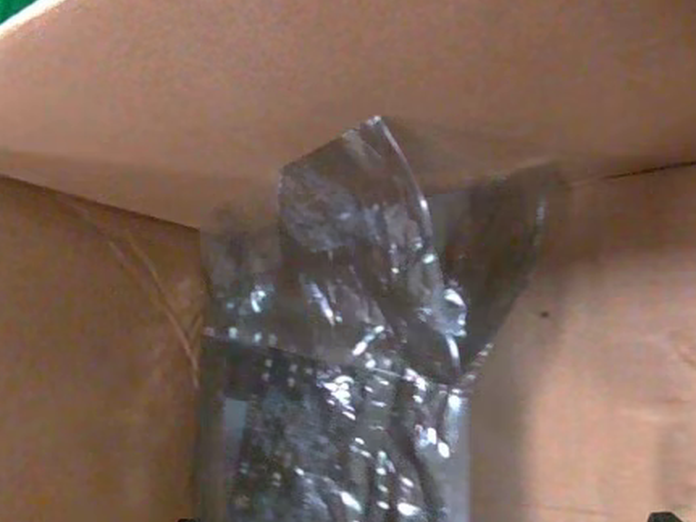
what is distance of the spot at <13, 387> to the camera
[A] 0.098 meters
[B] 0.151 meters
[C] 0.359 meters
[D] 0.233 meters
[D] 0.233 meters
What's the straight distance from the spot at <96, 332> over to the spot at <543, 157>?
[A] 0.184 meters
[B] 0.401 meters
[A] 0.184 meters
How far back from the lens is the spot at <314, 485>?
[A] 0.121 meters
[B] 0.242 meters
[B] 0.242 meters
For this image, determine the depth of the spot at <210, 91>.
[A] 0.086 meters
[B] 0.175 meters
[B] 0.175 meters
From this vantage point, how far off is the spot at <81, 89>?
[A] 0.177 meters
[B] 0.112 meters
[A] 0.177 meters
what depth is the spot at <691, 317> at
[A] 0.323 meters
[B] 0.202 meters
[B] 0.202 meters
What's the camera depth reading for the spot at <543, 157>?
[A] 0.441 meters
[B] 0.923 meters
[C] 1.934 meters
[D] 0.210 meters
[D] 0.210 meters
